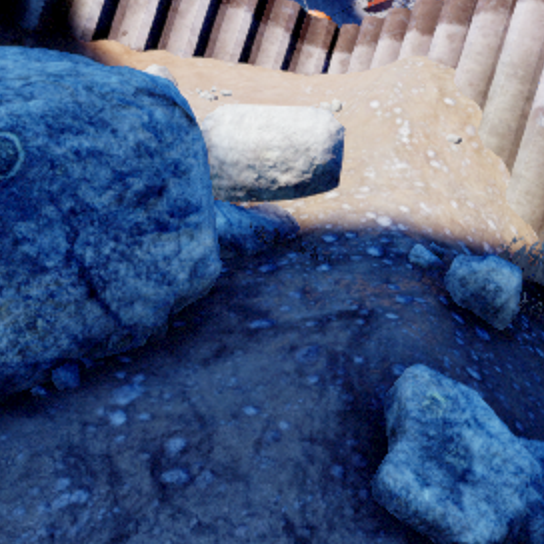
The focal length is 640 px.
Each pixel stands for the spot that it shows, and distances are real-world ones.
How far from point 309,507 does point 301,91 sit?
5.06 m

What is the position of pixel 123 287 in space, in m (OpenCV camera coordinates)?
(-0.49, 0.04, 2.22)

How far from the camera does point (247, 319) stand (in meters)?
2.57

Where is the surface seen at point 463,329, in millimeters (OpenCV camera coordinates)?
(839, 241, 2741)

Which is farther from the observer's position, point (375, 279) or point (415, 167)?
point (415, 167)

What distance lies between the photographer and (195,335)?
2430mm

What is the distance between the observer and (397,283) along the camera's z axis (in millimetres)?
2938

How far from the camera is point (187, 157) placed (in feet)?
7.62

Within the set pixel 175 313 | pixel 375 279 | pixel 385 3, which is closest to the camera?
pixel 175 313

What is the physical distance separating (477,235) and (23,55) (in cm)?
310

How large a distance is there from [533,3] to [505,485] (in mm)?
4143

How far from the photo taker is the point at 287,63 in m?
7.38

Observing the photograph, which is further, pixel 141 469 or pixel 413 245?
pixel 413 245

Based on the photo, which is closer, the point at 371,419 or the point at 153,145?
the point at 371,419

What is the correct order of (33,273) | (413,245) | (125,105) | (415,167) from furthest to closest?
(415,167), (413,245), (125,105), (33,273)

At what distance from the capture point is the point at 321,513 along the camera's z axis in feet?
5.65

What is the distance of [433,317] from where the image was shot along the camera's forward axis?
8.77 feet

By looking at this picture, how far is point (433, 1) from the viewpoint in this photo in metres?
5.92

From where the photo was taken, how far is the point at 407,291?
2855 mm

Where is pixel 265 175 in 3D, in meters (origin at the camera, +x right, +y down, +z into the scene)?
(-0.03, -0.58, 3.78)

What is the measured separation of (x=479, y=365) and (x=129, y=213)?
147cm

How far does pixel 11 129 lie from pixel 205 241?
0.78 meters

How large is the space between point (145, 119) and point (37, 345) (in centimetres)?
80
